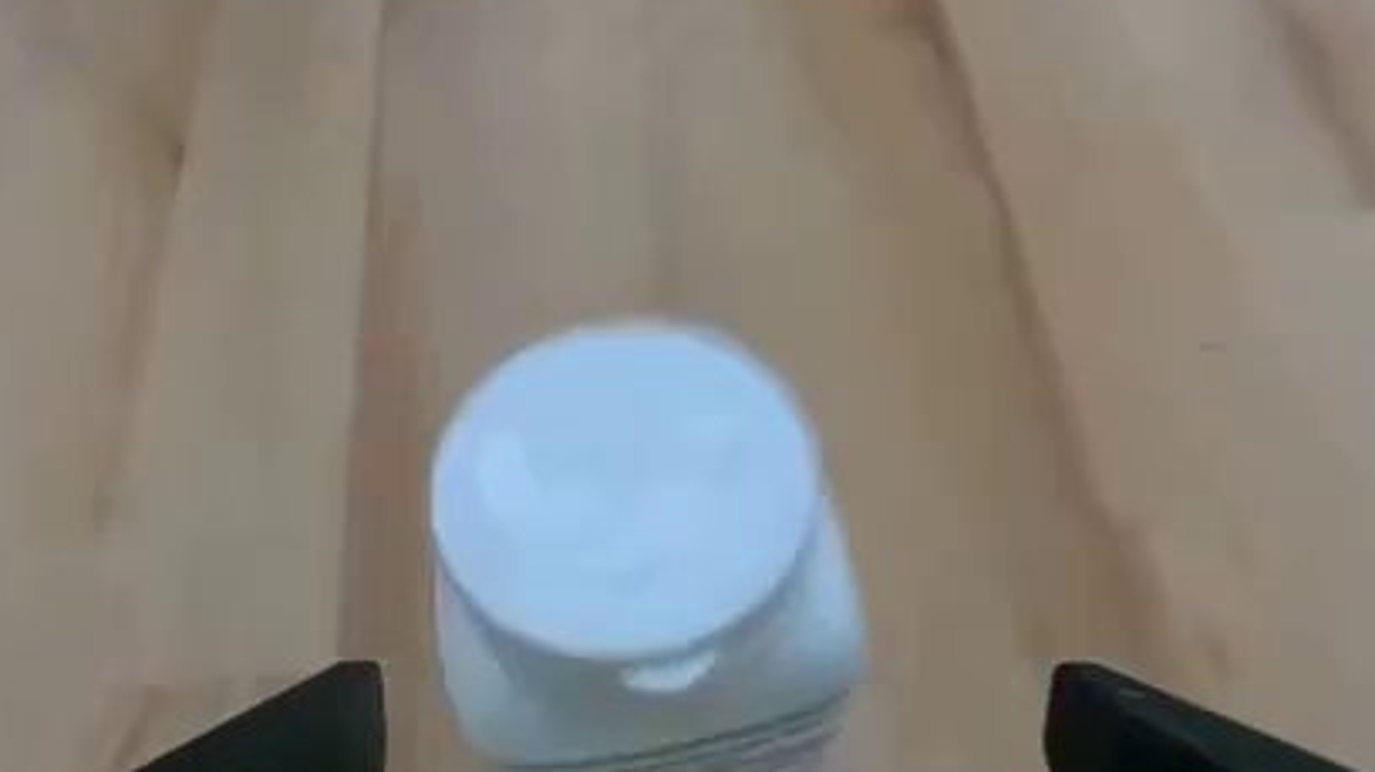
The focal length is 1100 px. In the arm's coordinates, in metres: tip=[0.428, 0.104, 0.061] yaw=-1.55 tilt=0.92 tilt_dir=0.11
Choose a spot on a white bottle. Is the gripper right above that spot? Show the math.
White bottle: at (652, 638)
Where the gripper would land: (733, 702)
Gap right in the picture ≈ -0.007 m
Gap up in the picture ≈ 0.002 m
Picture right, in the arm's axes = (cos(yaw), sin(yaw)) = (cos(-1.55), sin(-1.55)) = (0.021, -1.000)
Picture up, in the arm's axes = (-sin(yaw), cos(yaw)) = (1.000, 0.021)
Move = gap right × picture right + gap up × picture up = -0.007 × (0.021, -1.000) + 0.002 × (1.000, 0.021) = (0.002, 0.007) m
Goal = tip + move = (0.428, 0.104) + (0.002, 0.007) = (0.430, 0.111) m
Length of the move = √(0.002² + 0.007²) = 0.007 m
Lined up (within 0.02 m)? 0.007 < 0.02, so yes
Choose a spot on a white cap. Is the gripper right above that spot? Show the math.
White cap: at (628, 460)
Where the gripper would land: (733, 702)
Gap right in the picture ≈ -0.010 m
Gap up in the picture ≈ 0.021 m
Picture right, in the arm's axes = (cos(yaw), sin(yaw)) = (cos(-1.55), sin(-1.55)) = (0.021, -1.000)
Picture up, in the arm's axes = (-sin(yaw), cos(yaw)) = (1.000, 0.021)
Move = gap right × picture right + gap up × picture up = -0.010 × (0.021, -1.000) + 0.021 × (1.000, 0.021) = (0.021, 0.010) m
Goal = tip + move = (0.428, 0.104) + (0.021, 0.010) = (0.449, 0.114) m
Length of the move = √(0.021² + 0.010²) = 0.023 m
Lined up (within 0.02 m)? 0.023 ≥ 0.02, so no
